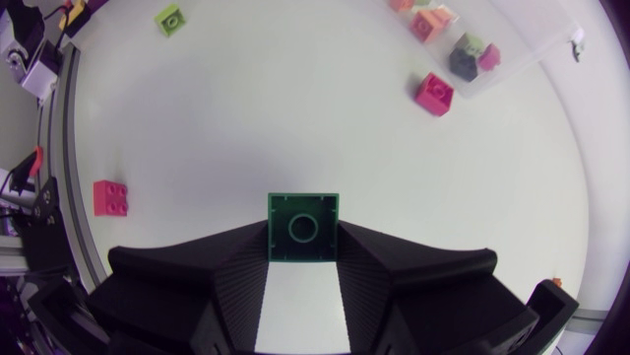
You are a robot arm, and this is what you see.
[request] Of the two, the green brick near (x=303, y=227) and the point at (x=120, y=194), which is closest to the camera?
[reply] The green brick near (x=303, y=227).
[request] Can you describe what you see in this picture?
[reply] A black gripper holds a dark green block above a white table with a few colourful toy bricks scattered on it and a clear container of blocks near the top right.
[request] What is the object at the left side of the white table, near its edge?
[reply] It's a pinkish-red toy brick with studs.
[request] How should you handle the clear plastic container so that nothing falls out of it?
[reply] Keep it level and move it slowly so the blocks inside don't spill.
